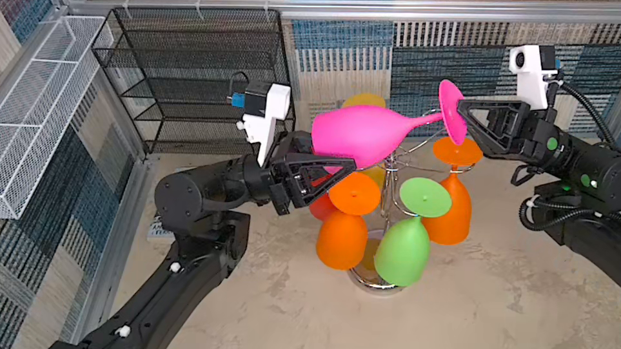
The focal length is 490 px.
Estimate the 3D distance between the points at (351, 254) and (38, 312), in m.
0.573
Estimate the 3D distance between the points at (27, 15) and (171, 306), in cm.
67.9
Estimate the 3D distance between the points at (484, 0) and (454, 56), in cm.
14.6
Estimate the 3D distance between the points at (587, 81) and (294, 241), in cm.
77.9
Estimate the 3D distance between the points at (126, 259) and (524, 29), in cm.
97.7
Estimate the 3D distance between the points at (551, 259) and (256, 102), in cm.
74.7
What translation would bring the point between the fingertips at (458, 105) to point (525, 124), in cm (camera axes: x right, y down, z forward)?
8.0, 2.3, -0.2
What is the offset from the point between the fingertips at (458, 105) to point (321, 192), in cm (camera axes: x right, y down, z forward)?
-16.2, 10.4, -0.8
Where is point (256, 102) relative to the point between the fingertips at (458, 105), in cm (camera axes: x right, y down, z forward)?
-22.9, 0.5, -5.3
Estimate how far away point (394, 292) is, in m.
0.981
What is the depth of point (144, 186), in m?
1.176
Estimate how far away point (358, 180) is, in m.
0.716
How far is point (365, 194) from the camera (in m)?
0.702
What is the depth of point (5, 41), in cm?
80.2
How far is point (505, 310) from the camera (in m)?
0.945
